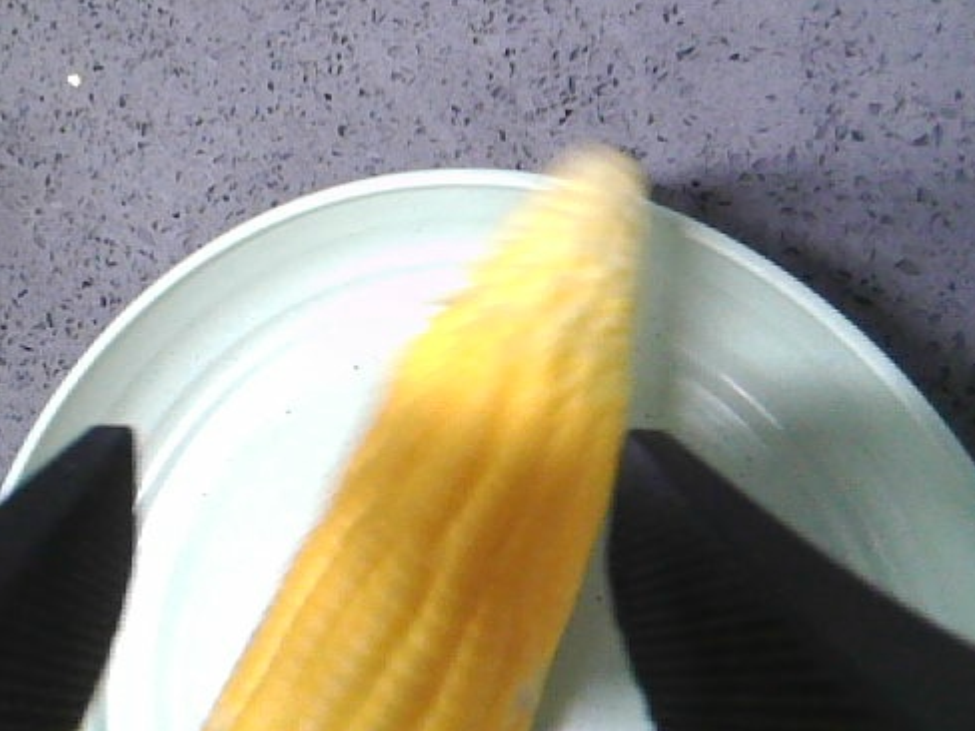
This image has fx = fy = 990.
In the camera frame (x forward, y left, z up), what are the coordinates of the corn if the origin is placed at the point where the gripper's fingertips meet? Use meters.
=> (0.025, -0.003, -0.028)
